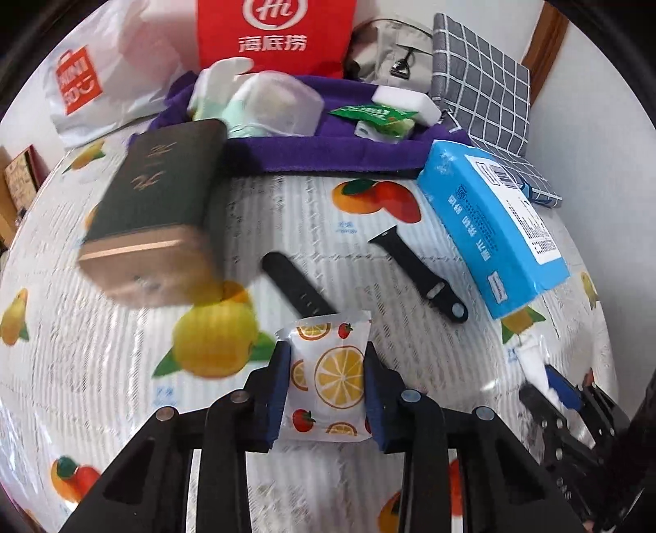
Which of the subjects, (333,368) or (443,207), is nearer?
(333,368)

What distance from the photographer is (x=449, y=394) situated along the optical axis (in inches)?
5.45

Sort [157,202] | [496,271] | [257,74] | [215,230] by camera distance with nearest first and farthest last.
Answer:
1. [157,202]
2. [215,230]
3. [496,271]
4. [257,74]

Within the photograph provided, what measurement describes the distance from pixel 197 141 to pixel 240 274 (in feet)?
0.307

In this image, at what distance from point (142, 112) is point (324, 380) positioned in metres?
0.407

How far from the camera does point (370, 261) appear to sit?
7.03 inches

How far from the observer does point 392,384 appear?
0.275ft

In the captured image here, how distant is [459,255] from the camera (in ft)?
0.652

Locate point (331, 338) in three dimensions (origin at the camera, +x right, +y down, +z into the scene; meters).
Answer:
(0.003, 0.024, 0.112)

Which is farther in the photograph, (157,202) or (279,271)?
(279,271)

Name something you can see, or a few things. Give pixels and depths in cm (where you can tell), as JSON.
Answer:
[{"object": "red paper bag", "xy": [274, 32]}, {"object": "white plastic bag", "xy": [82, 82]}, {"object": "dark green box", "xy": [151, 213], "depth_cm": 9.6}, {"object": "purple fabric tray", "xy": [328, 151], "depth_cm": 18.9}, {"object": "checked grey cloth", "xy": [479, 82]}, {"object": "small fruit-print tissue packet", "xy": [334, 381], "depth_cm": 10.4}]

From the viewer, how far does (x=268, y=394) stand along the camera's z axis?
7.8cm

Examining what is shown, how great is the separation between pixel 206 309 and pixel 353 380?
9.8 centimetres

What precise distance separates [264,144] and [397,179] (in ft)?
0.432

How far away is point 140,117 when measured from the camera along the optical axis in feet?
0.764

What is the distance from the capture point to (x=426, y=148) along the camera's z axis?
199 mm

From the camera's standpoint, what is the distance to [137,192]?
0.331ft

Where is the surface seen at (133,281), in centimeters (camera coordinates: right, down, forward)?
(-10.3, -0.1, 10.7)
